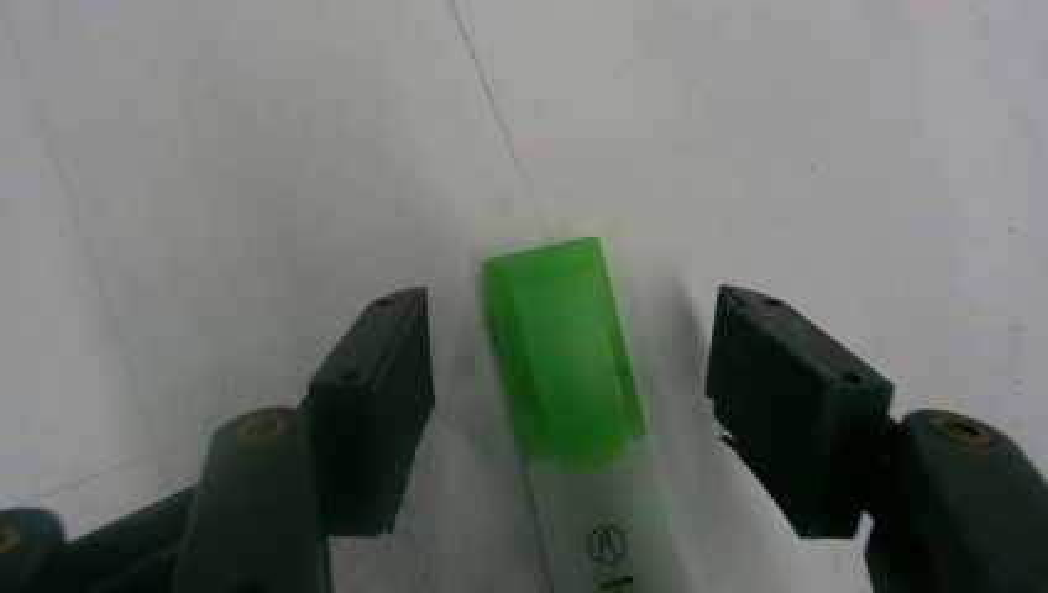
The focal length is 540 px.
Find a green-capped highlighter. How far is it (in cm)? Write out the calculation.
Pixel: (552, 302)
Opposite edges: (519, 441), (641, 411)
Apparent span = sqrt((641 - 519)**2 + (441 - 411)**2) = 126 px
True span ~ 2.4 cm
Distance from the camera = focal length * true span / apparent span = 540 * 2.4 / 126 = 10.3 cm
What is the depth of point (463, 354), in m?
0.116
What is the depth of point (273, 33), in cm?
11.9
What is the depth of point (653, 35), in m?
0.121
